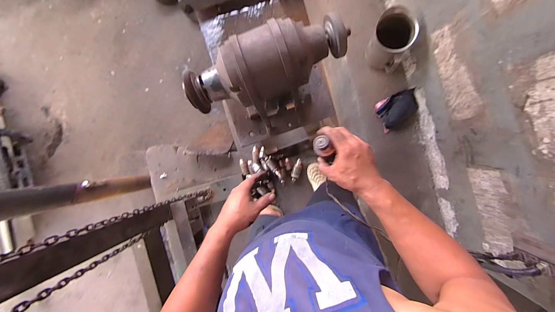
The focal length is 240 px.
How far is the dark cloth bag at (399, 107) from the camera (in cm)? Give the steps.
Opposite edges: (378, 117), (416, 99)
Physical size ≈ 16.2 cm
Apparent size = √((416 - 378)² + (117 - 99)²) = 42 px
Distance from the camera = focal length · physical size / apparent size = 240 · 16.2 / 42 = 92.6 cm
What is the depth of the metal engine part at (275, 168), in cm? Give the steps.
Opposite edges: (265, 157), (284, 182)
Physical size ≈ 19.1 cm
Apparent size = √((284 - 265)² + (182 - 157)²) = 31 px
Distance from the camera = focal length · physical size / apparent size = 240 · 19.1 / 31 = 147.9 cm
